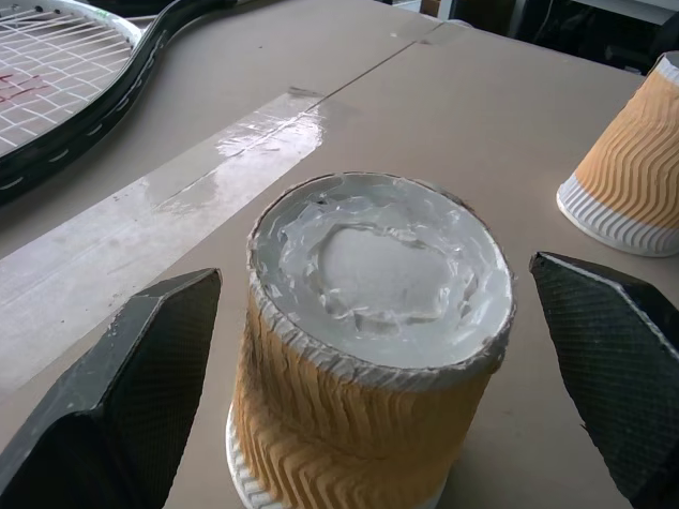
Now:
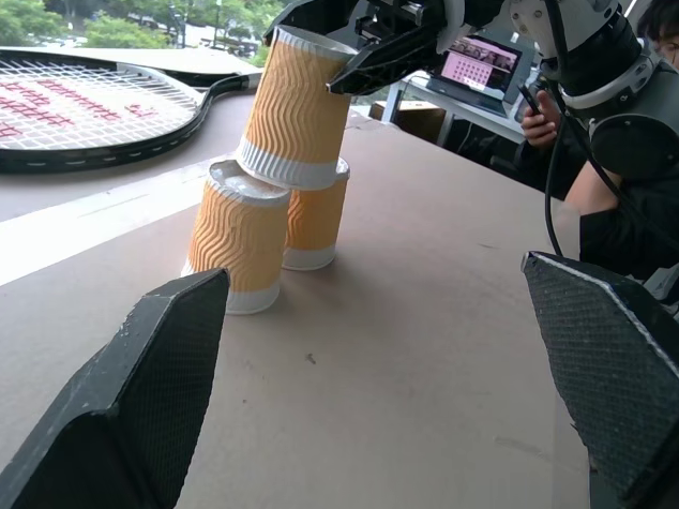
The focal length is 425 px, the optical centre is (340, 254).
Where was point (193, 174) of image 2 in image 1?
[101, 229]
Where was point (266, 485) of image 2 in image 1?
out of view
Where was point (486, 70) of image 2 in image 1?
out of view
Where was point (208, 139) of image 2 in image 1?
[153, 123]
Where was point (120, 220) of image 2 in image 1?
out of view
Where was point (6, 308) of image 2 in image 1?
out of view
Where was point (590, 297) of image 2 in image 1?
on the gripper
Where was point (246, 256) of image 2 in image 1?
out of view
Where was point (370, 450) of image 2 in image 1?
out of view
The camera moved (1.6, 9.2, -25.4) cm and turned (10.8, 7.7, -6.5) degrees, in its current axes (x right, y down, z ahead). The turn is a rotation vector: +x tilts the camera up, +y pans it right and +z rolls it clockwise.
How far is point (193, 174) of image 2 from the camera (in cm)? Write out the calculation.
In image 1: (101, 229)
Lens distortion: small
Corrected for the turn = (101, 229) rotated by (-10.8, -7.7, 6.5) degrees = (19, 278)
Disparity in x = 19 - 193 = -174 px
Pixels from centre = 19 - 340 = -321 px
Depth = (focal length * move right - pixels from centre * move ahead) / disparity = (425 * 1.6 - (-321) * (-25.4)) / (-174) = (680 - 8153.4) / (-174) = -7473.4 / (-174) = 43.0 cm
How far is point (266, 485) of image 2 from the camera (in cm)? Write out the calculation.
In image 1: out of view, so can't triangulate
Estimated depth: about 19.5 cm
